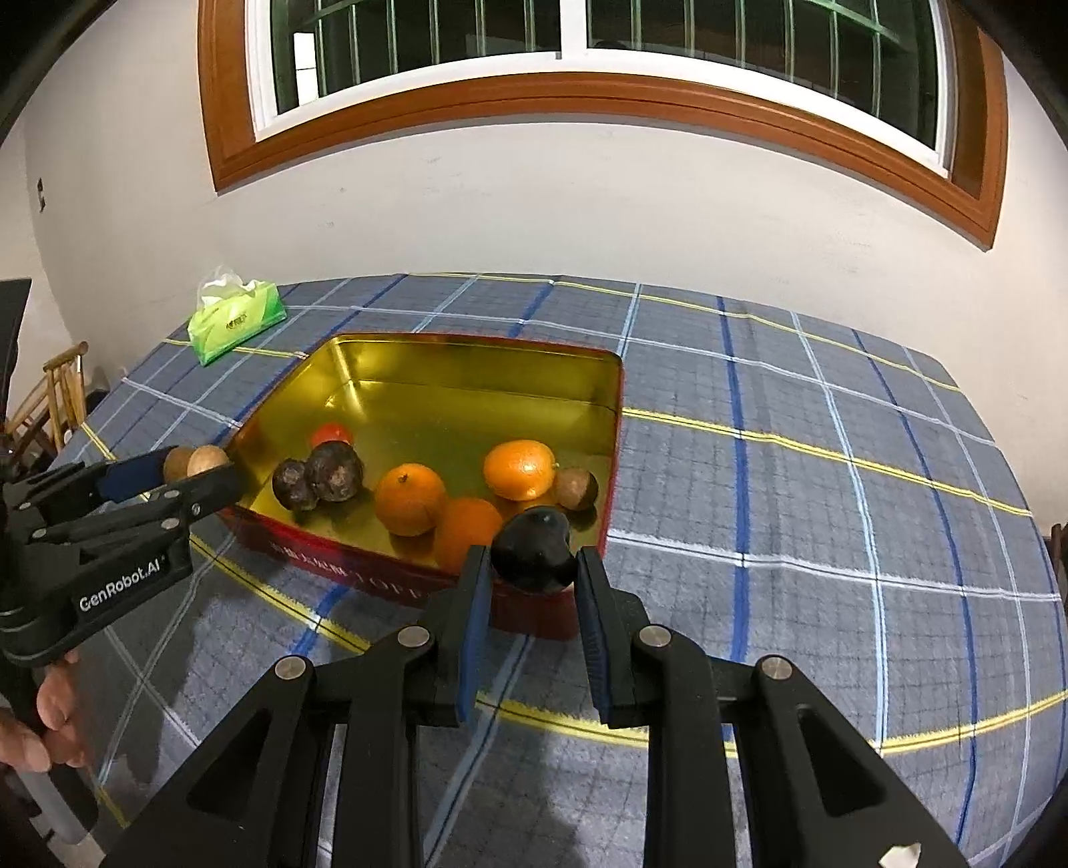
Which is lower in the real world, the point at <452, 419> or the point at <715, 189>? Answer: The point at <452, 419>.
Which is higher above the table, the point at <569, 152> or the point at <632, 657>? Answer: The point at <569, 152>.
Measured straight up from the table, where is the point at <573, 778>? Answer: 0.0cm.
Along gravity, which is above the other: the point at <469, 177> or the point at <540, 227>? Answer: The point at <469, 177>.
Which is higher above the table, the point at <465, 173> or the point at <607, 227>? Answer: The point at <465, 173>.
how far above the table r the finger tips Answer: 7.4cm.
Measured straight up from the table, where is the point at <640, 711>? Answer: 11.3cm.
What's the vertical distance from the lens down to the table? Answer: 19.2cm.
